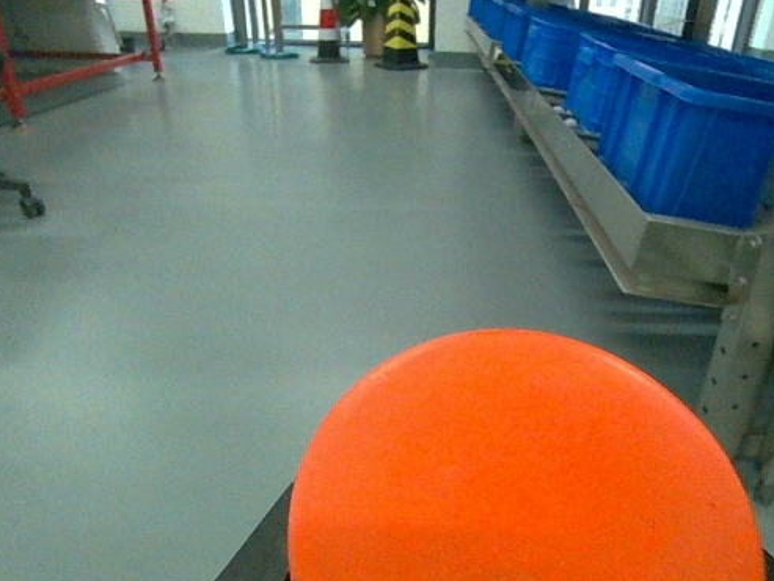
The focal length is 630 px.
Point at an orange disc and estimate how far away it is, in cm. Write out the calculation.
Position in the image: (528, 518)
Edge pixels: (291, 515), (752, 515)
Size in pixels = 752 - 291 = 461 px
Physical size ≈ 4.8 cm
Distance = focal length × physical size / size in pixels = 630 × 4.8 / 461 = 6.6 cm
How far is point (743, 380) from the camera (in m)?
0.844
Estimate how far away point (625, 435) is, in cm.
6.5
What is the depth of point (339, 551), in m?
0.063
